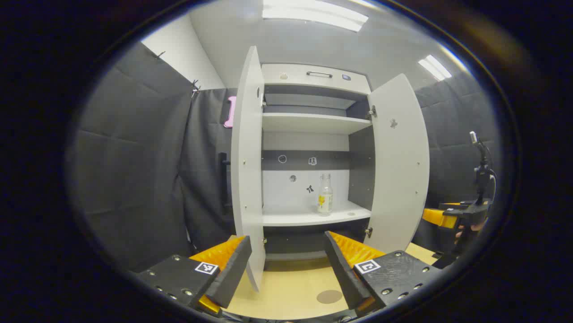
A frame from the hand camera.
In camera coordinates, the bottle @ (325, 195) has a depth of 59.4 centimetres.
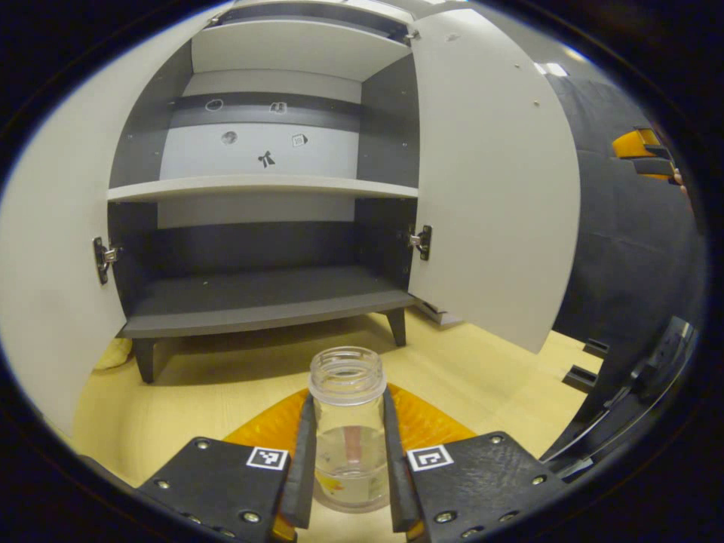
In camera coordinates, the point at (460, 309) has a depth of 32.5 centimetres.
